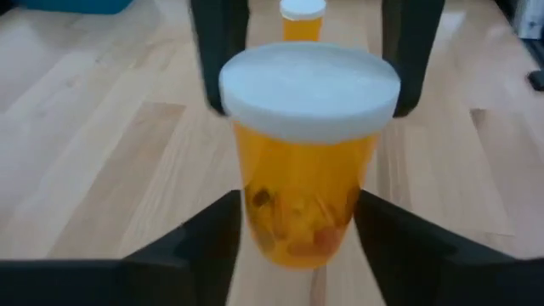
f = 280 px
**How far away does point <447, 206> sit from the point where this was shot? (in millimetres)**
Estimated at 208 millimetres.

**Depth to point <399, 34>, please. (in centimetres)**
It's 7.2 centimetres away.

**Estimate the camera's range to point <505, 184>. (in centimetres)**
It's about 21.8 centimetres away.

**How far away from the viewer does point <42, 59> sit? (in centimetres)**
Approximately 33.8 centimetres.

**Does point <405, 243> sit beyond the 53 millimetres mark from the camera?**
yes

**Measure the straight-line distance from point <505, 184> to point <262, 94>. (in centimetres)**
Roughly 24.5 centimetres in a straight line.

